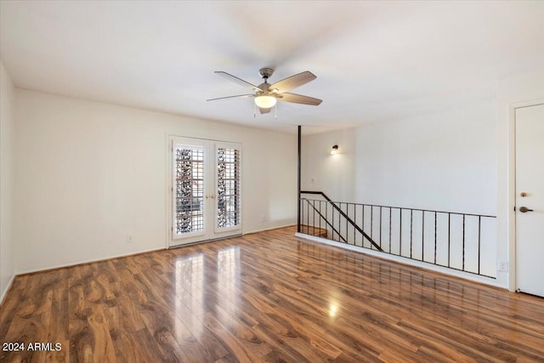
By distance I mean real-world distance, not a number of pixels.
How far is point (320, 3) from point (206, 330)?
279 centimetres

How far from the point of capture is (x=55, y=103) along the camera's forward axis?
3592 mm

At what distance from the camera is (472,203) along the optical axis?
4141 mm

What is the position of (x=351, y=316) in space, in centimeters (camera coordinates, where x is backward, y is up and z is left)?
(-237, -133, -78)

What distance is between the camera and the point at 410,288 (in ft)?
9.75

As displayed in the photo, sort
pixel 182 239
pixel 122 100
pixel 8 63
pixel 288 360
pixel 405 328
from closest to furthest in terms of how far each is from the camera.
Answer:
1. pixel 288 360
2. pixel 405 328
3. pixel 8 63
4. pixel 122 100
5. pixel 182 239

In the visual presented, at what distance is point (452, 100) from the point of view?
381 centimetres

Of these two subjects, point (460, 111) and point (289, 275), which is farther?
point (460, 111)

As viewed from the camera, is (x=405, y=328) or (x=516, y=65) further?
(x=516, y=65)

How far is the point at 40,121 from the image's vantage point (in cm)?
348

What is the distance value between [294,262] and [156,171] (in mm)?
3024

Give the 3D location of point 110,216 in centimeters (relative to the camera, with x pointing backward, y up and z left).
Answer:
(-405, -59, 273)

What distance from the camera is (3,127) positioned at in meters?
2.75

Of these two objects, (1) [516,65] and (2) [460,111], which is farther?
(2) [460,111]

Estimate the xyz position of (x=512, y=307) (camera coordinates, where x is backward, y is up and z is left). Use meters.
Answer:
(-2.52, -1.32, -2.52)

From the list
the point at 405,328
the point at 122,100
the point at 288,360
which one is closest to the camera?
the point at 288,360

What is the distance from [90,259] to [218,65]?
366cm

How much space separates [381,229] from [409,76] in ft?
11.4

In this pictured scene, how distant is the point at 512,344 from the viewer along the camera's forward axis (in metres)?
1.97

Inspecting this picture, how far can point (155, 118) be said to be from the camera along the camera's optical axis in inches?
178

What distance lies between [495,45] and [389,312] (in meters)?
2.73

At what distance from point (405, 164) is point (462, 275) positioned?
2377mm

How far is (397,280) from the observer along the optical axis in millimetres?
3199
